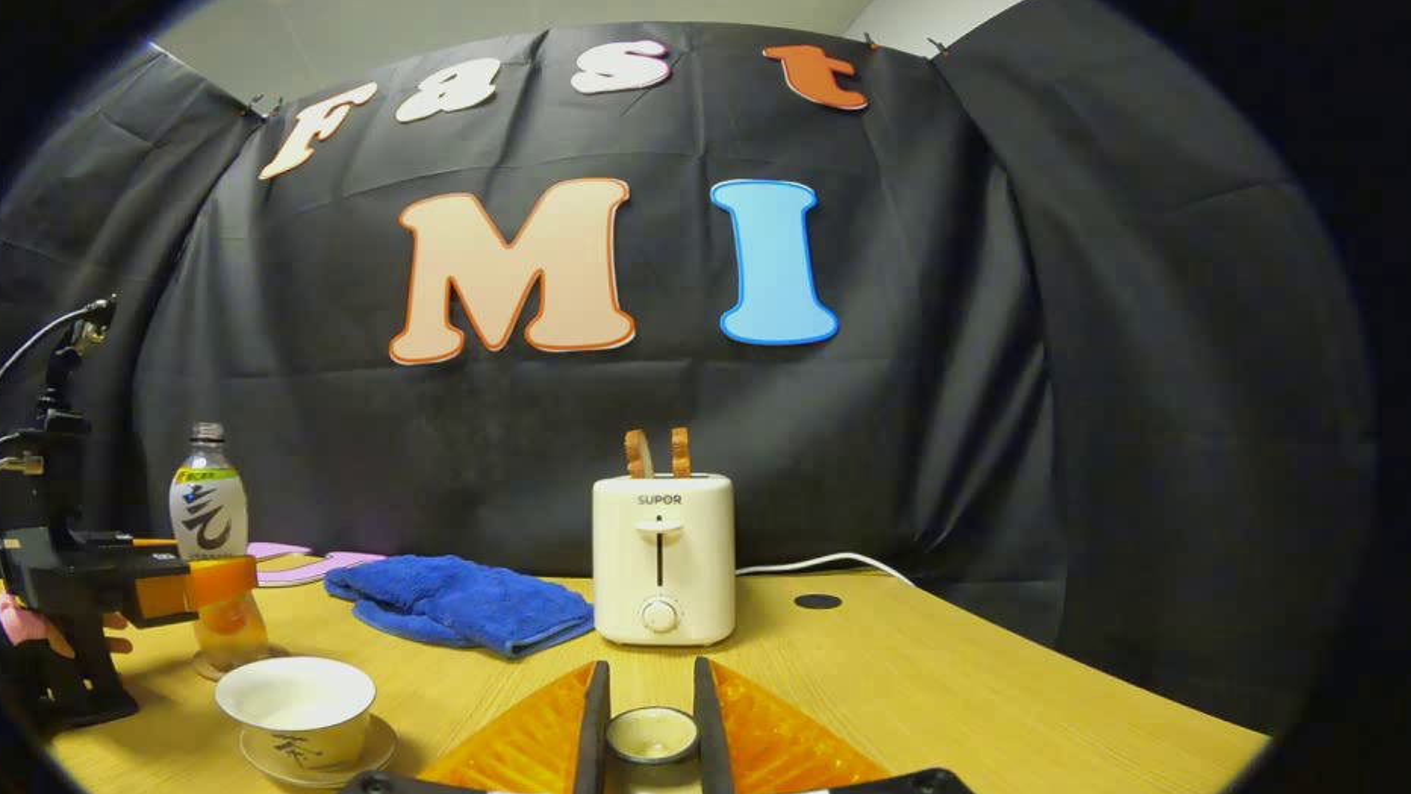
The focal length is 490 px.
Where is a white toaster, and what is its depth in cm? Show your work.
Pixel: (665, 517)
Opposite edges: (594, 559), (733, 559)
Size in the image = 733 − 594 = 139 px
Real size ≈ 12.9 cm
Depth = focal length × real size ÷ size in the image = 490 × 12.9 ÷ 139 = 45.5 cm
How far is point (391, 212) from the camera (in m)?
0.685
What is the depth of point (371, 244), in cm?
68.7
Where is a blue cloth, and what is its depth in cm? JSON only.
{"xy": [444, 600], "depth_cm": 47.2}
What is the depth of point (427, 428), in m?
0.721
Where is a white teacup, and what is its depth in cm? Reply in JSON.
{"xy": [295, 699], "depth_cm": 17.6}
